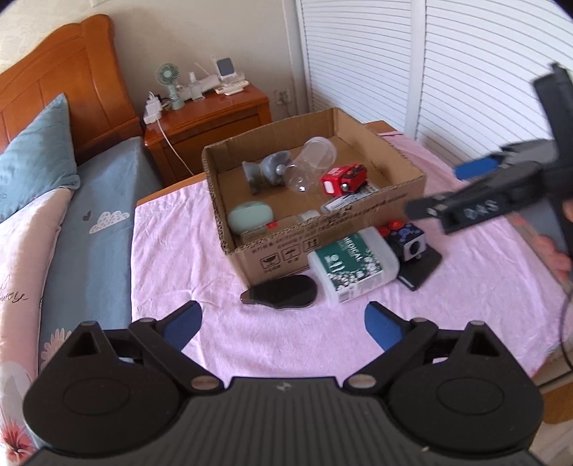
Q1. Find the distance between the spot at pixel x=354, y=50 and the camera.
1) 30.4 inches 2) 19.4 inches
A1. 1) 30.4 inches

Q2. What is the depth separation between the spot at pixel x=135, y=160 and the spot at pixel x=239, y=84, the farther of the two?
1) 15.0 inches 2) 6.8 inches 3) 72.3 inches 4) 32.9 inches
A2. 2) 6.8 inches

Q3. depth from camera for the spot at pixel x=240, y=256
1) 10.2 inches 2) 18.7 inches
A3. 1) 10.2 inches

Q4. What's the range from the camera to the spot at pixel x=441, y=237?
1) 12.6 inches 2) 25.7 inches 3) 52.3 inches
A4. 1) 12.6 inches

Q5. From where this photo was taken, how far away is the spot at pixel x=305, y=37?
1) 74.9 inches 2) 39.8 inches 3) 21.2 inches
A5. 2) 39.8 inches

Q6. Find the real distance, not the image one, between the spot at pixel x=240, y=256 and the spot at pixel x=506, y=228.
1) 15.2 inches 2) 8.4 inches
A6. 1) 15.2 inches

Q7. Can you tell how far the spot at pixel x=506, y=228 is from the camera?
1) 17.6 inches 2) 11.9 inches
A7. 2) 11.9 inches

